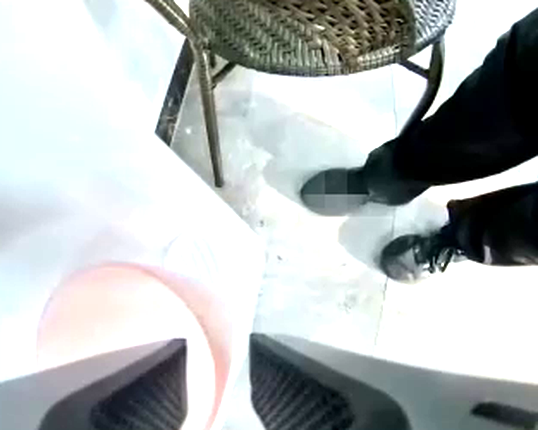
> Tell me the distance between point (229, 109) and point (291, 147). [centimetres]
21.2
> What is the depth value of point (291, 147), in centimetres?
67.5
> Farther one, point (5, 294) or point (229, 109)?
point (229, 109)
